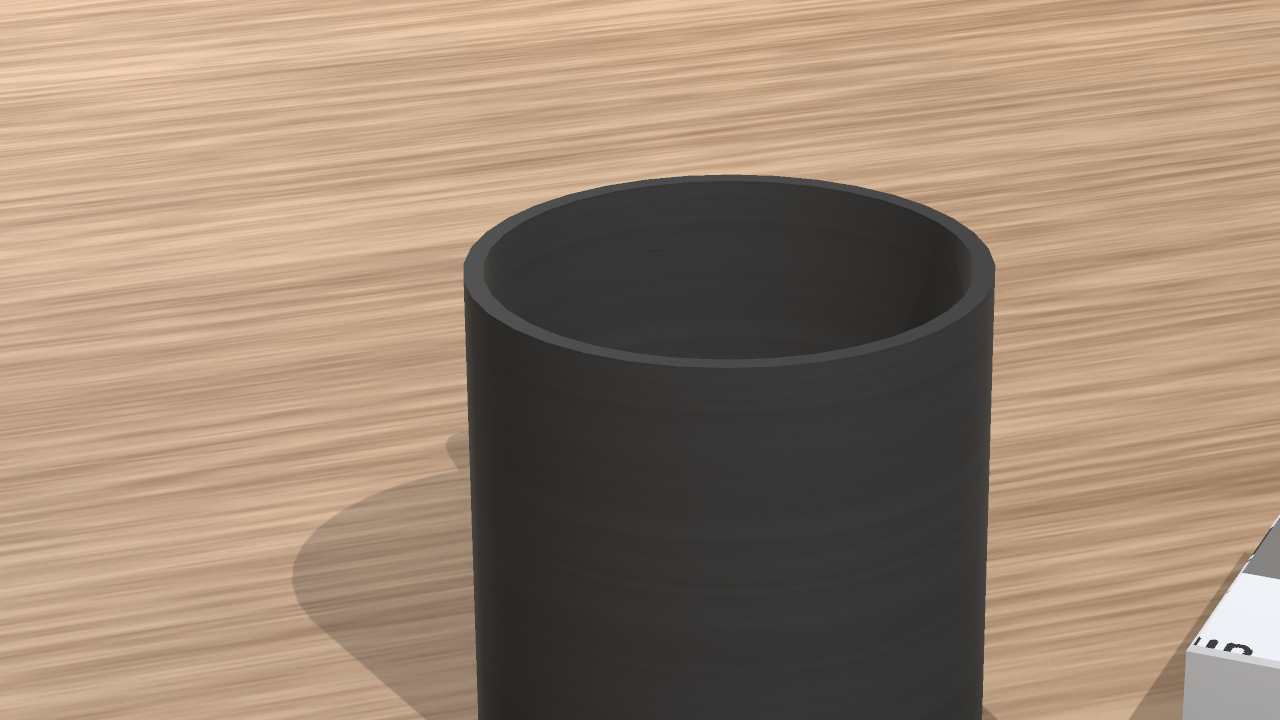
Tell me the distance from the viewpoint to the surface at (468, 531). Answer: 62.1cm
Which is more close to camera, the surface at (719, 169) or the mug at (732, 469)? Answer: The mug at (732, 469)
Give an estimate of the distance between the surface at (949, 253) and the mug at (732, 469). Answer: 6.4cm
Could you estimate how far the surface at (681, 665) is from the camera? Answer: 50.7cm
